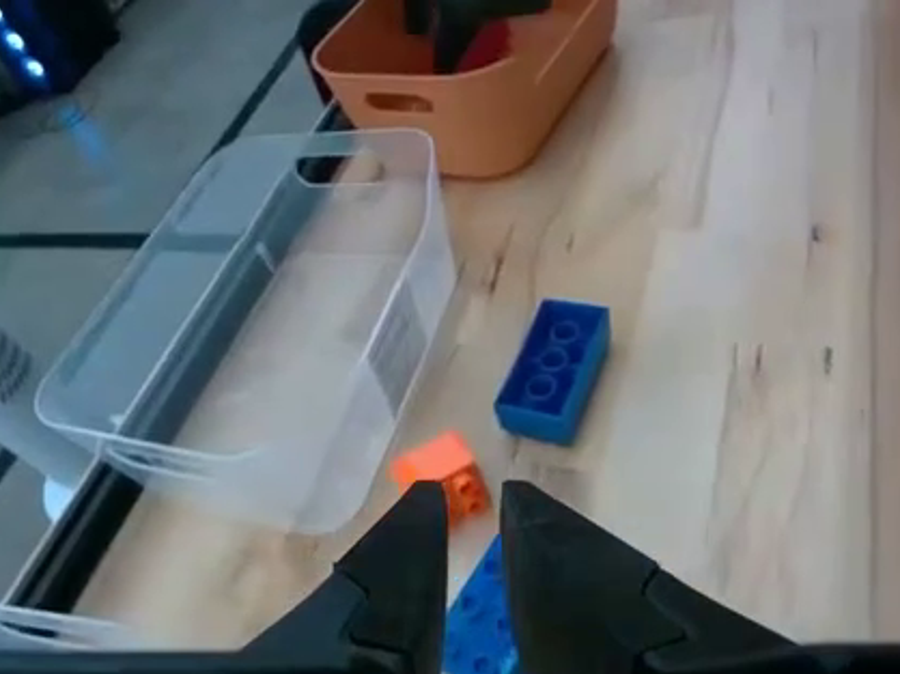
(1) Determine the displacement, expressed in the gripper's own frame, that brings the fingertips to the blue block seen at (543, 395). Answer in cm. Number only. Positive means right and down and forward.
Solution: 5.1, 5.0, 19.6
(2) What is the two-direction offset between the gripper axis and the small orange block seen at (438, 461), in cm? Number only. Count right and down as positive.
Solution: 0.3, 6.7
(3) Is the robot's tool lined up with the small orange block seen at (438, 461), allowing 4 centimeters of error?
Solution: No.
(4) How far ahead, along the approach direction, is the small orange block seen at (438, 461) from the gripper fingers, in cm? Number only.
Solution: 16.2
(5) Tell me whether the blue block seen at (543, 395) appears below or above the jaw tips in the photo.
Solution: Above.
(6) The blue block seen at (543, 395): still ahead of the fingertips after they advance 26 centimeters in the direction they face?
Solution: No.
